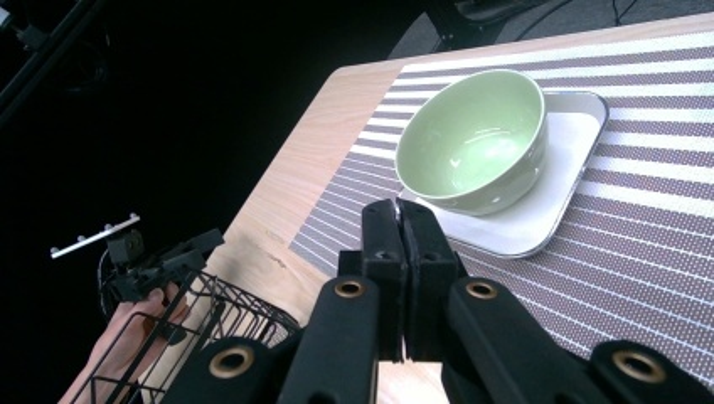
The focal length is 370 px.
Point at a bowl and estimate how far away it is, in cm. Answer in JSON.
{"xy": [472, 147], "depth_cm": 33.3}
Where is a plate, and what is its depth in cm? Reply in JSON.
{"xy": [509, 233], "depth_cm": 28.4}
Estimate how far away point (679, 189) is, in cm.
22.9
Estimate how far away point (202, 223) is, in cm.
117.2
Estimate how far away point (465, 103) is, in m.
0.322
